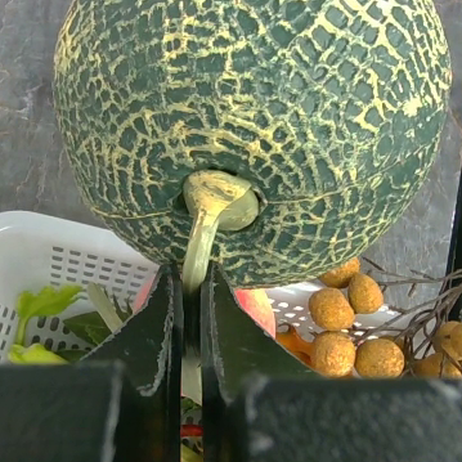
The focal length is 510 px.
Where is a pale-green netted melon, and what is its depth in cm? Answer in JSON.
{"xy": [260, 43], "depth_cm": 10.9}
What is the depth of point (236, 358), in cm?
8.1
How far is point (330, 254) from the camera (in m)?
0.14
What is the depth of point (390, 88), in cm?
11.5
